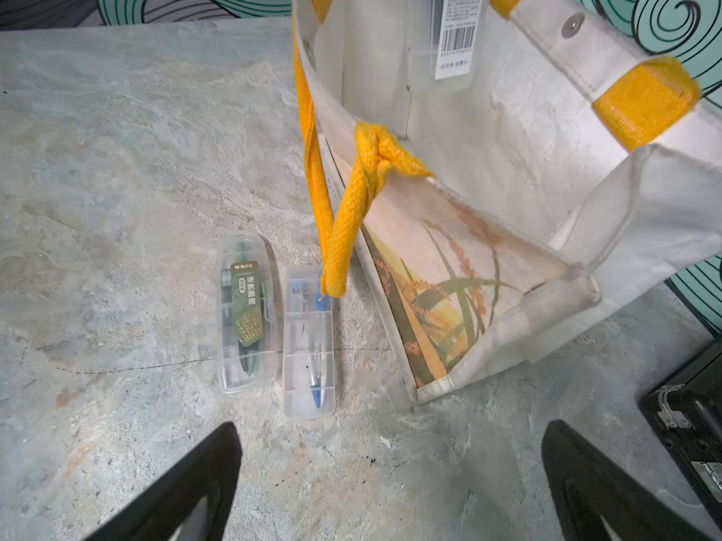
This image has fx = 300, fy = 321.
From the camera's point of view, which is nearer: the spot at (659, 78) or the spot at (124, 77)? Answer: spot at (659, 78)
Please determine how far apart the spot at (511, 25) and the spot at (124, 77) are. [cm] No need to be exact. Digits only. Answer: 44
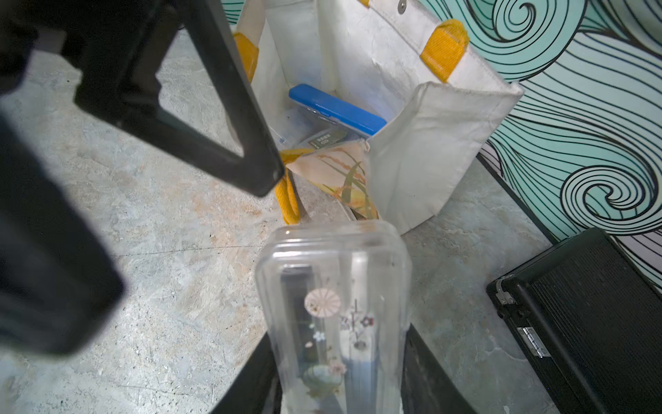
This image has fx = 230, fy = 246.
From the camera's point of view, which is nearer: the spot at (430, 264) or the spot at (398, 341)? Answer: spot at (398, 341)
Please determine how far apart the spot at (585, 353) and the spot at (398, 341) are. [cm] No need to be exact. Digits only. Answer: 36
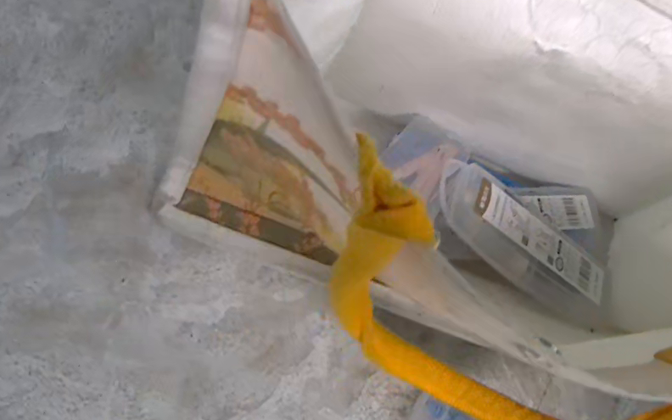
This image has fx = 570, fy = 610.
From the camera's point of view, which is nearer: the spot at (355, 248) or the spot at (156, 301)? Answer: spot at (355, 248)
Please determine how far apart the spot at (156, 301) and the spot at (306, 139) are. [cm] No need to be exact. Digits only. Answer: 16
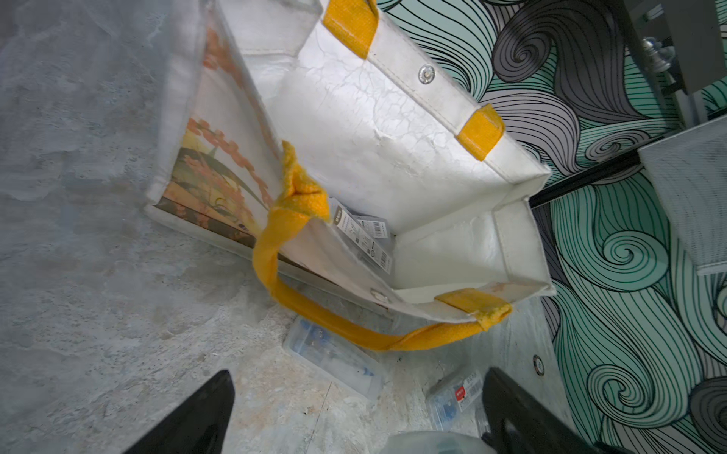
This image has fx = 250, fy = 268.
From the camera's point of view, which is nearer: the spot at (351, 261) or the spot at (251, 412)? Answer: spot at (351, 261)
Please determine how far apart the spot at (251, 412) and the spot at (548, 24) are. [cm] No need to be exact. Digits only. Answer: 67
